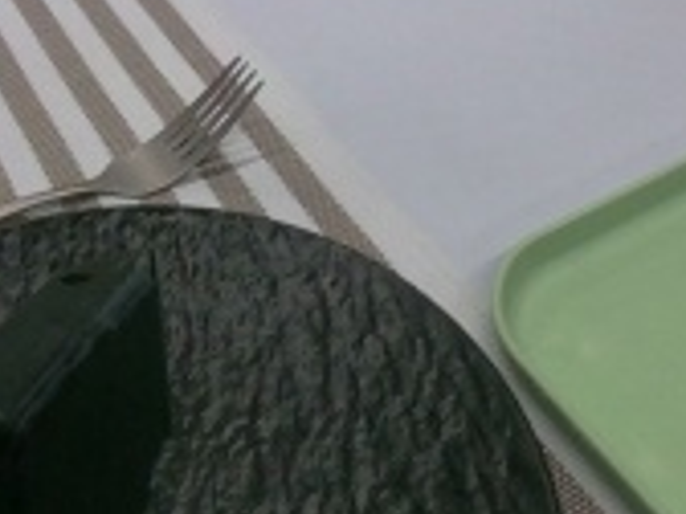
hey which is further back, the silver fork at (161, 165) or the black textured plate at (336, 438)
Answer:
the silver fork
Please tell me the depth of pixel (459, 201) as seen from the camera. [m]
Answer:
0.303 m
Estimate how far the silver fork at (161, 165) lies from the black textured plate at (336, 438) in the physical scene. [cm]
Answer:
14.0 cm
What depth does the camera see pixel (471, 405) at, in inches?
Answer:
8.6 in
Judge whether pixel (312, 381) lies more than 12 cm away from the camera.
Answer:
yes
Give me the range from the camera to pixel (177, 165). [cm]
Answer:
31.7 cm
